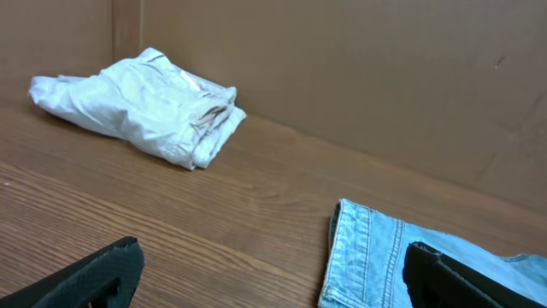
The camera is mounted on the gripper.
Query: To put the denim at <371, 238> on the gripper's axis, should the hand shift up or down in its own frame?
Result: Down.
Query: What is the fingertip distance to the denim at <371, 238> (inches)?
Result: 10.5 inches.
